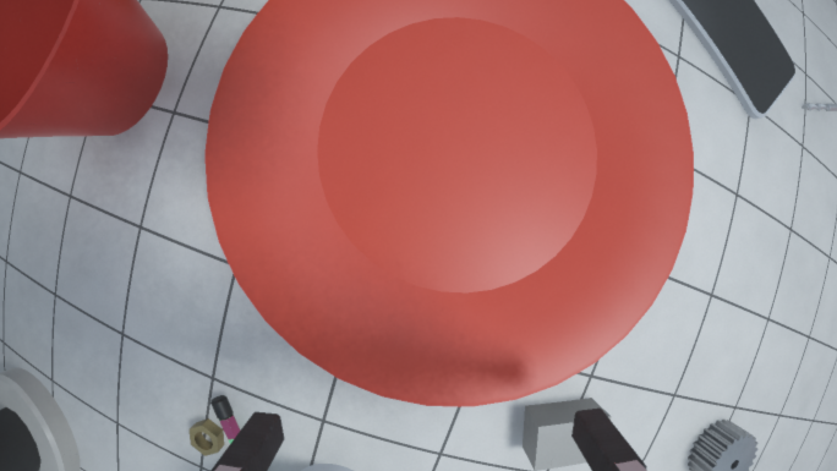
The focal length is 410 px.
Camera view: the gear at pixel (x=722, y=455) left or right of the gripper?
right

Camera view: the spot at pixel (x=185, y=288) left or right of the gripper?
left

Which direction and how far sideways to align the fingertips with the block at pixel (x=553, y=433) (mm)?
right: 54

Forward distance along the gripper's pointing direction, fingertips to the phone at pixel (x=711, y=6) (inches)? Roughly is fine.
3

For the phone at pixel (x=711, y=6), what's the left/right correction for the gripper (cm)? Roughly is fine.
right: 16

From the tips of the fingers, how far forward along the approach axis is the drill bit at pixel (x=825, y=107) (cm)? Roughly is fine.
7

